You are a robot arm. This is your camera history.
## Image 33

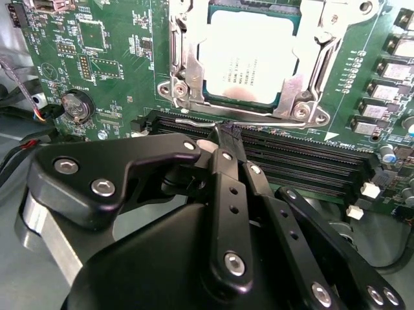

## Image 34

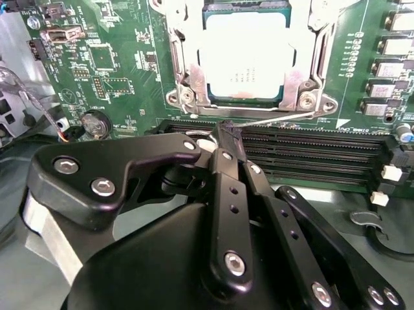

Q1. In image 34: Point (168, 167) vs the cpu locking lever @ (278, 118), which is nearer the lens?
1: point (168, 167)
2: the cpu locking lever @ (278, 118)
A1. 1

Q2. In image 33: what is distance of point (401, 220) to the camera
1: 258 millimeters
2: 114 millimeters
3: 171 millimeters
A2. 3

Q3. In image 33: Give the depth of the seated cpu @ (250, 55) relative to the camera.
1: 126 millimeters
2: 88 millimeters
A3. 1

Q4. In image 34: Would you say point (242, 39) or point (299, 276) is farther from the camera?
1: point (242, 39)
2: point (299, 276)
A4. 1

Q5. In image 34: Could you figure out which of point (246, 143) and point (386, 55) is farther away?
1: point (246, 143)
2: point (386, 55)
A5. 1

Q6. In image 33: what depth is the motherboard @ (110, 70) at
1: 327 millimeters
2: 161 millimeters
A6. 2

